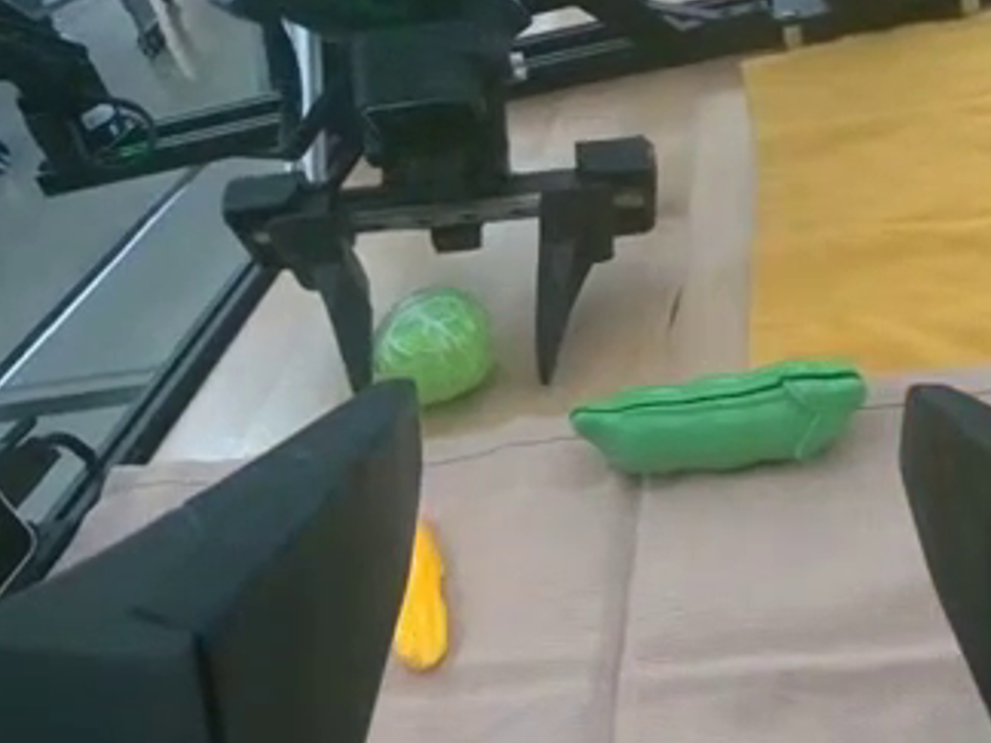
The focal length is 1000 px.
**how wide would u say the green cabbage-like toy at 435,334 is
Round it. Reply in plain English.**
The span of the green cabbage-like toy at 435,334 from edge to edge is 0.05 m.

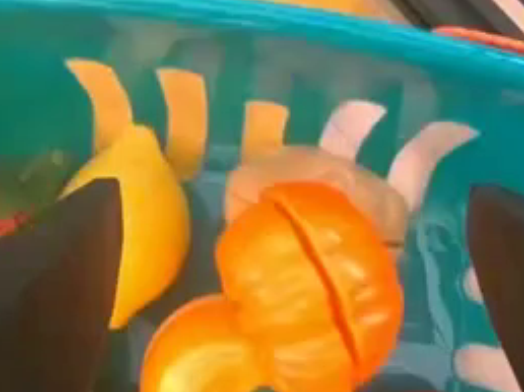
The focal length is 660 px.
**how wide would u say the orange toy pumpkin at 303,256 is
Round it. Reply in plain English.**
The span of the orange toy pumpkin at 303,256 from edge to edge is 0.04 m.

